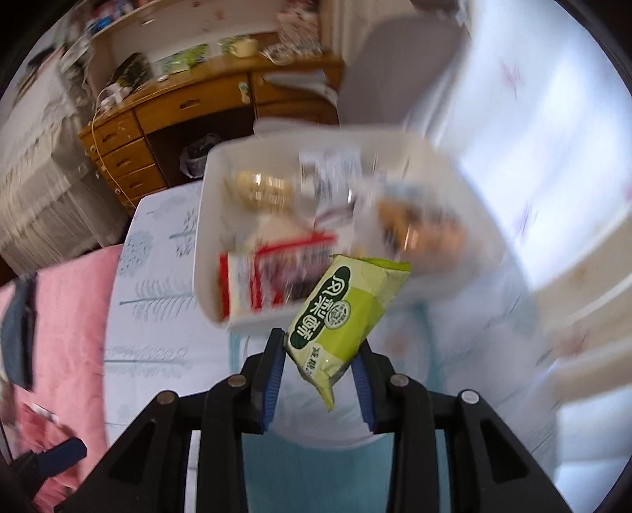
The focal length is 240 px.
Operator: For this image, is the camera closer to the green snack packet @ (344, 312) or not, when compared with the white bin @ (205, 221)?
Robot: yes
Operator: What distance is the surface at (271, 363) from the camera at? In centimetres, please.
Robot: Roughly 9.2 cm.
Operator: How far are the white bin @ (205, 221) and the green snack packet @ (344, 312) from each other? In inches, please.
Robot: Roughly 7.5 in in a straight line.
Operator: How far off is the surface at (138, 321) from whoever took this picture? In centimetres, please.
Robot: Somewhere near 24.7 cm.
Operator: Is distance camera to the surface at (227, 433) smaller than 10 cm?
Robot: yes
